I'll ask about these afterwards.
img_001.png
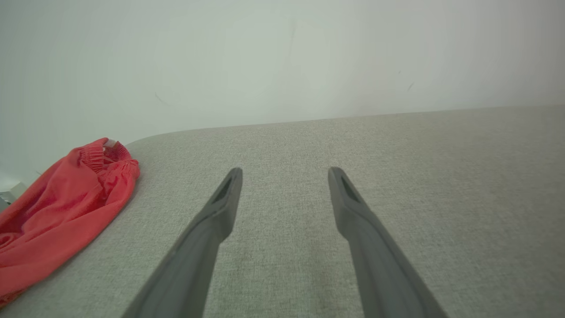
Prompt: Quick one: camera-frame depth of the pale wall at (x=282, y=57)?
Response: About 17.7in.

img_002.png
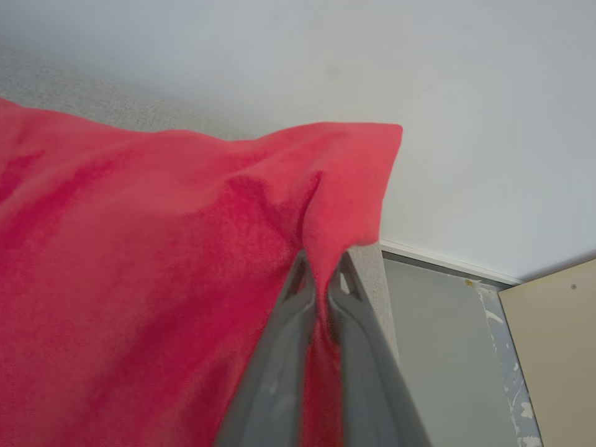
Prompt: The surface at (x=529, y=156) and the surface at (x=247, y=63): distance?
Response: About 16.2in.

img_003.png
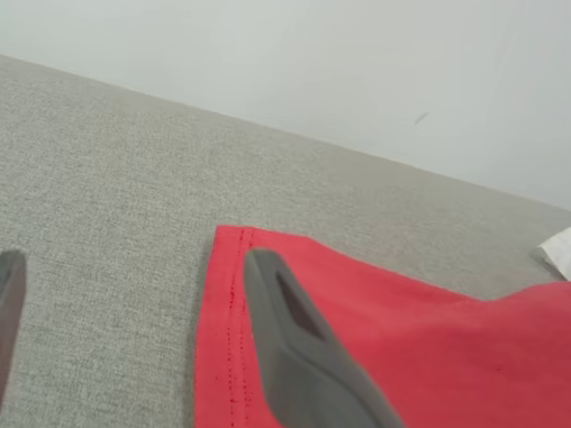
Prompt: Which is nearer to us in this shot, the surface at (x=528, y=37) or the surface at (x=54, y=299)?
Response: The surface at (x=54, y=299).

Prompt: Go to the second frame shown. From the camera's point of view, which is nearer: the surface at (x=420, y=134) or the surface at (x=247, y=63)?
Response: The surface at (x=247, y=63).

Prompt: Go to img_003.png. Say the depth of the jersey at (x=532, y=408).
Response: About 9.2in.

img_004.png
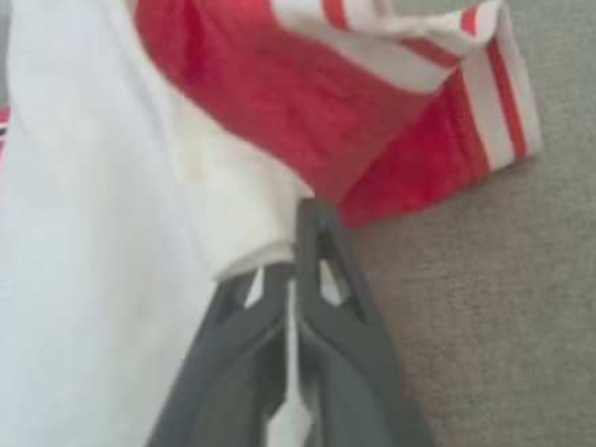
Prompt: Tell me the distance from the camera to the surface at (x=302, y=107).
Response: About 5.9in.

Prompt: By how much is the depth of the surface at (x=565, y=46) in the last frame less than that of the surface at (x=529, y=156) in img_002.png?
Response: 8.3in.

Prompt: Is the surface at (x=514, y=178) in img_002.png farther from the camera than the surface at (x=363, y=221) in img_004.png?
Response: Yes.

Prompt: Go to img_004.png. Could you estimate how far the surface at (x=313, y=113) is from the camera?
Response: About 5.9in.

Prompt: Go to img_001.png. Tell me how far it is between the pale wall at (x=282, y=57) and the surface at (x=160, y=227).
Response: About 15.8in.

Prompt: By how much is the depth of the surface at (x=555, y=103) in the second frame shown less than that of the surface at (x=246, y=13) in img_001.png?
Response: 2.1in.

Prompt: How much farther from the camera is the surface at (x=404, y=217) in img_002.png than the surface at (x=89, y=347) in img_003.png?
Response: 13.6in.

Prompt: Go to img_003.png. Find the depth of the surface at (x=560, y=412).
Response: About 9.3in.

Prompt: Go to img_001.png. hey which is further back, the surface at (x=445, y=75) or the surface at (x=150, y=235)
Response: The surface at (x=445, y=75).

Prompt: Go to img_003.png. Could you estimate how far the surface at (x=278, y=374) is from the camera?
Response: About 3.5in.

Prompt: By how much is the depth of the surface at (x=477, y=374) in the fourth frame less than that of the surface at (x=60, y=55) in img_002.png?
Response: 8.0in.

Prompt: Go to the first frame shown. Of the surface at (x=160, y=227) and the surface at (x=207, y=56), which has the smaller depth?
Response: The surface at (x=160, y=227).

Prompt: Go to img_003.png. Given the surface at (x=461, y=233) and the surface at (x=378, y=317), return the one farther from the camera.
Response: The surface at (x=461, y=233).

